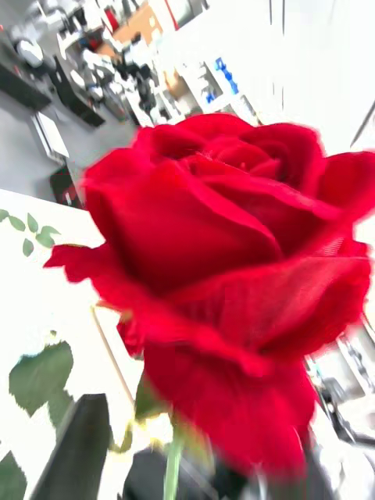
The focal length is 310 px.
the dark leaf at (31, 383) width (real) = 7.6 cm
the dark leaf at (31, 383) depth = 44.3 cm
